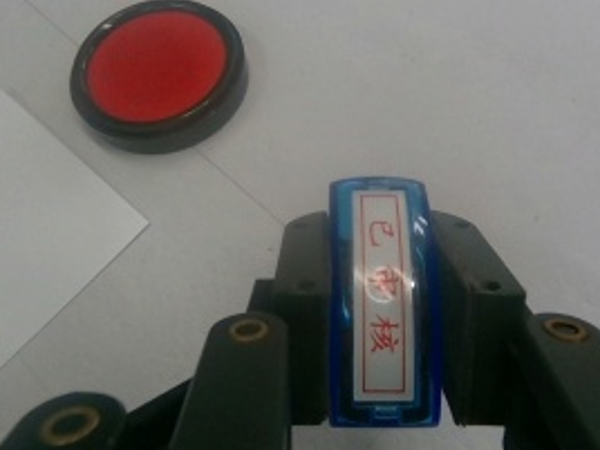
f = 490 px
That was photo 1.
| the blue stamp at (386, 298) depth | 3.4 inches |
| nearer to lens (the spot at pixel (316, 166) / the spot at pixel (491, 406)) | the spot at pixel (491, 406) |
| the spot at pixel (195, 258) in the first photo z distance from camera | 6.8 inches |
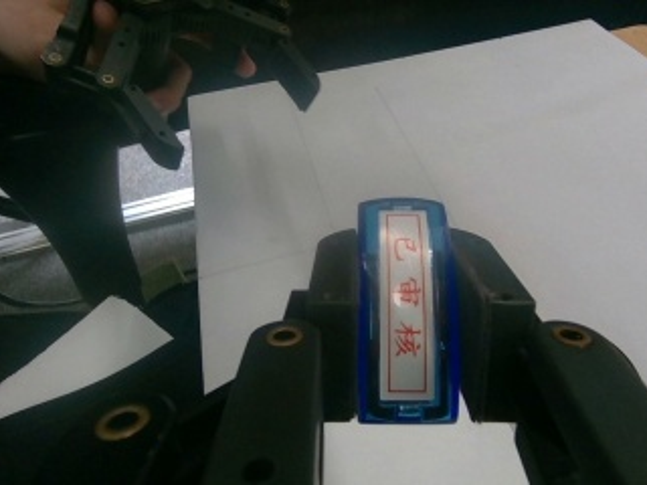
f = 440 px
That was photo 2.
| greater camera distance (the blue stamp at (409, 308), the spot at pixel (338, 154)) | the spot at pixel (338, 154) |
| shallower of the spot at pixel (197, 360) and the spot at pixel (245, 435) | the spot at pixel (245, 435) |
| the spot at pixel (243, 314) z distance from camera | 12.2 inches |
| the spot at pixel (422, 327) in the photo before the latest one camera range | 3.4 inches |
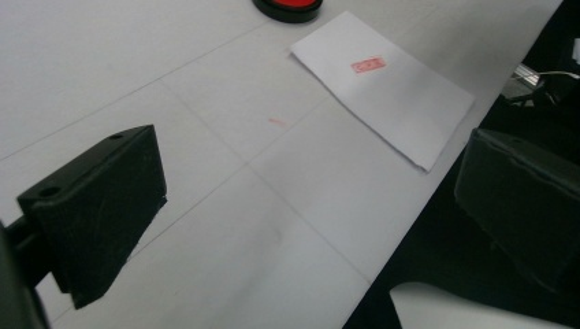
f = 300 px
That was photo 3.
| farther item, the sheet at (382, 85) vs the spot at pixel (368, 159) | the sheet at (382, 85) |
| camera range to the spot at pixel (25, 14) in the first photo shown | 9.1 inches |
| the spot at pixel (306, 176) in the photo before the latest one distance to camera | 15.5 inches |
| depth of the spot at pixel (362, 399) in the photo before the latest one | 3.3 inches |
